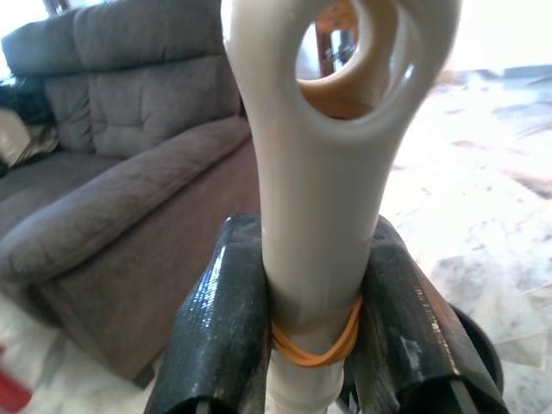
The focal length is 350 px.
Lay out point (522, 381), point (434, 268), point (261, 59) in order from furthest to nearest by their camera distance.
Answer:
point (434, 268) → point (522, 381) → point (261, 59)

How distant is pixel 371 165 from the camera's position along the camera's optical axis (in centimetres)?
7.3

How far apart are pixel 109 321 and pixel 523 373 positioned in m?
0.95

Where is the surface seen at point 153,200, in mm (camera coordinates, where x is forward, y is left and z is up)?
(819, 295, 11)

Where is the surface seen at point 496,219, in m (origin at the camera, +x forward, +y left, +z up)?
(1.235, -0.766, -0.050)

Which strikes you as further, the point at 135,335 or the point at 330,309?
the point at 135,335

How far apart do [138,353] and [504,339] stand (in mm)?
911

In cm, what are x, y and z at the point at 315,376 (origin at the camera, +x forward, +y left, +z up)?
(8.2, -0.8, -4.0)

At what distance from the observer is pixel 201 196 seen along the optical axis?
912 mm

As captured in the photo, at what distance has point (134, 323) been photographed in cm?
84.4

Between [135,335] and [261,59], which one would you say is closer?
[261,59]

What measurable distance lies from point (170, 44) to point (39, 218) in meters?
0.57

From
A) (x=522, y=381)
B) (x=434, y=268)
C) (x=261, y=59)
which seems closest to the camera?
(x=261, y=59)

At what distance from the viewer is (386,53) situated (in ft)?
0.24

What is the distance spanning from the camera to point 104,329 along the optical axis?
0.81 metres

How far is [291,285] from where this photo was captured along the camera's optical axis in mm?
63

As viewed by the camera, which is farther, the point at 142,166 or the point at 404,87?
the point at 142,166

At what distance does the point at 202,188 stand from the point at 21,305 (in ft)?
1.72

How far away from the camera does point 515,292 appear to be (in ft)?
3.17

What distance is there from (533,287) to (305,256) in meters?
1.17

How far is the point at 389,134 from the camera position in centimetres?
7.7

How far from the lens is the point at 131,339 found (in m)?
0.85
